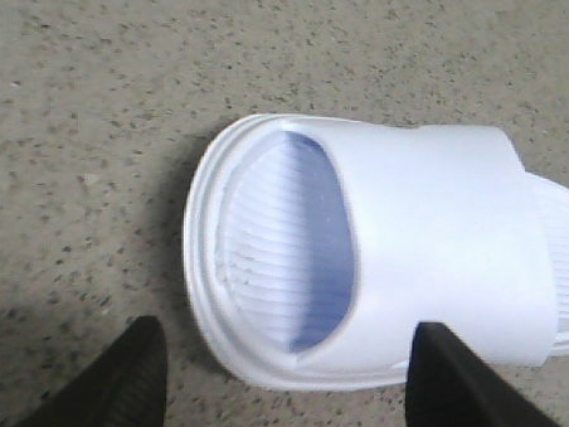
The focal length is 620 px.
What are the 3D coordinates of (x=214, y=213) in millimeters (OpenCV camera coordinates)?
(-20, 0, 178)

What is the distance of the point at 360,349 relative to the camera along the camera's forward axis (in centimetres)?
18.0

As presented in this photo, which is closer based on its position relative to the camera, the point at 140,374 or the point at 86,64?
the point at 140,374

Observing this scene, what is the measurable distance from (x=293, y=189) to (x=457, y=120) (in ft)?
0.47

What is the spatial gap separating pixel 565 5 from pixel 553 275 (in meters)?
0.30

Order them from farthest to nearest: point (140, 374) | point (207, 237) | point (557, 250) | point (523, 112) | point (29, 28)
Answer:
point (523, 112) > point (557, 250) > point (29, 28) > point (207, 237) > point (140, 374)

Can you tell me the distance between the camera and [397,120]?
28.9 centimetres

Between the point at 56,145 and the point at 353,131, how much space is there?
98 mm

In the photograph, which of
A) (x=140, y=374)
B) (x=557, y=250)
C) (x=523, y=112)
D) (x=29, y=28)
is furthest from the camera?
(x=523, y=112)

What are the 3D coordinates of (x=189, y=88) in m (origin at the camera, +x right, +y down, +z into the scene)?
(-0.035, -0.046, 0.226)

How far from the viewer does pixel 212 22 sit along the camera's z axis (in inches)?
9.56

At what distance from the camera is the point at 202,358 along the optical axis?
197 mm

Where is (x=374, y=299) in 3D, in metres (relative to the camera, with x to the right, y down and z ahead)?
(0.026, 0.025, 0.179)

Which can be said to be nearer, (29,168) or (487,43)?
(29,168)

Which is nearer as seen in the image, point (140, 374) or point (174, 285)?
point (140, 374)

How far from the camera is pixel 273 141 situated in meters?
0.21

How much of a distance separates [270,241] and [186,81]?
0.07 m

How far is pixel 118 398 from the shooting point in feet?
0.28

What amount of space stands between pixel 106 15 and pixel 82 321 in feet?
0.35

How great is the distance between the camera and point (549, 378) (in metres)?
0.30

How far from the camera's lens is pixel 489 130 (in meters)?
0.24

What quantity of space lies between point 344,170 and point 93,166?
7.9cm

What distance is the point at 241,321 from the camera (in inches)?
6.72
